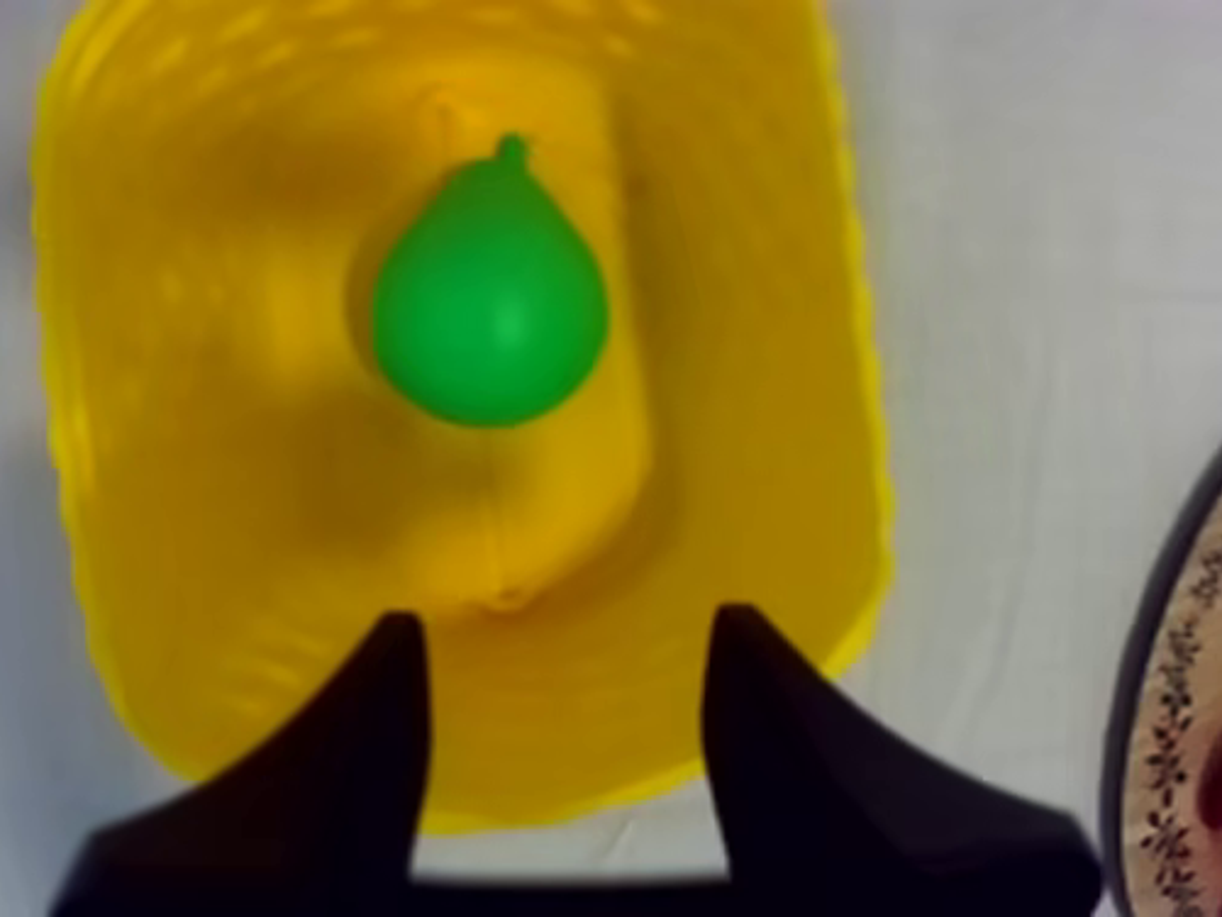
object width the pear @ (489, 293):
64 millimeters
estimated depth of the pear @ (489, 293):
239 millimeters
